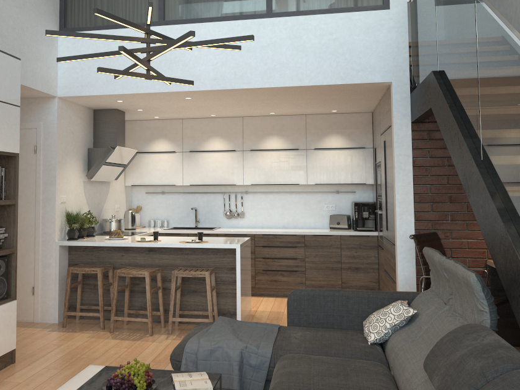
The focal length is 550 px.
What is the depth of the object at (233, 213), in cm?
781.9
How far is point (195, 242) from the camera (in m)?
5.670
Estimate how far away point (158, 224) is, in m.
7.950
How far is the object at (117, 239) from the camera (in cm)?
606.7
